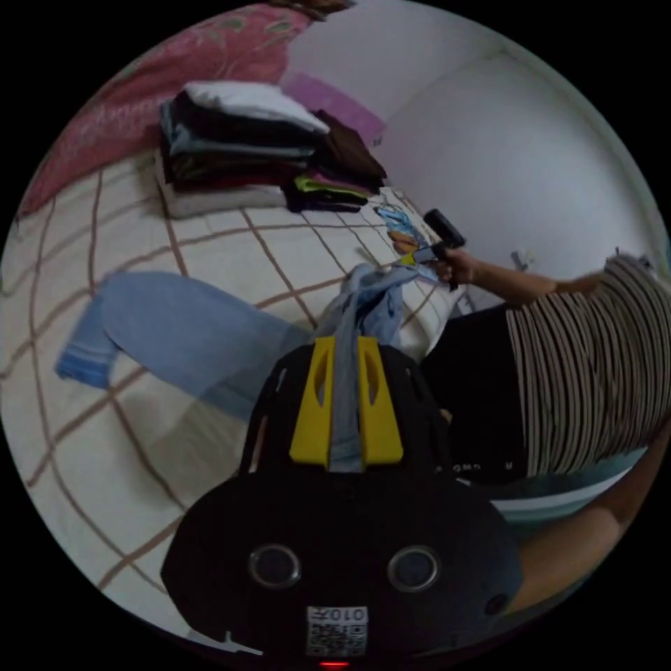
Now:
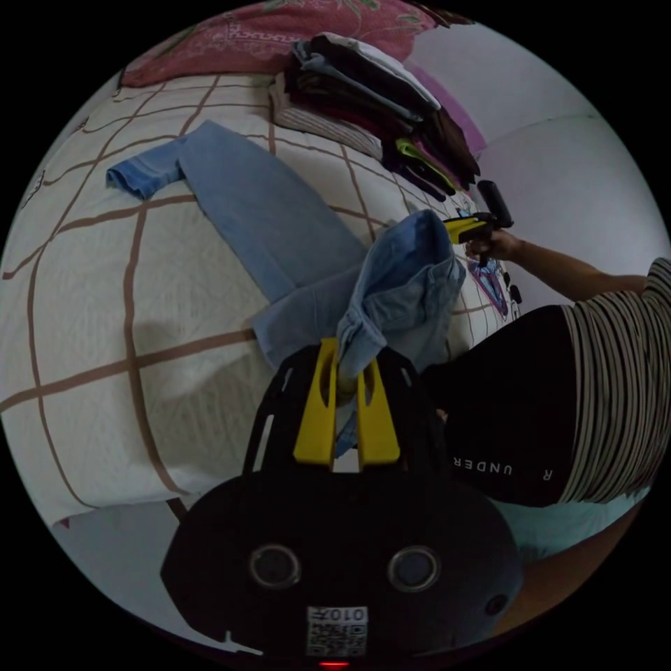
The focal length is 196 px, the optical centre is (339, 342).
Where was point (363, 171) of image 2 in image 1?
[273, 233]
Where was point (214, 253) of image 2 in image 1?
[193, 414]
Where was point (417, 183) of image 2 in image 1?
[328, 208]
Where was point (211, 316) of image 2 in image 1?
[222, 462]
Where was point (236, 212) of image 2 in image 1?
[187, 366]
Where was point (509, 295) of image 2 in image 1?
hidden
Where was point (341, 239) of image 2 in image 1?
[281, 336]
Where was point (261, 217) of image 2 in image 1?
[209, 359]
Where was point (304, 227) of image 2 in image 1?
[247, 347]
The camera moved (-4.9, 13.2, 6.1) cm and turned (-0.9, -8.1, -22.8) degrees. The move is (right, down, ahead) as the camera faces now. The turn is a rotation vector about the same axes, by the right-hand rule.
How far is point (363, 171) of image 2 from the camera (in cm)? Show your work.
In image 1: (273, 233)
Lens distortion: too large to triangulate
Depth ≈ 40.5 cm
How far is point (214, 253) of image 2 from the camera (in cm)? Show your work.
In image 1: (193, 414)
Lens distortion: too large to triangulate
Depth ≈ 20.6 cm
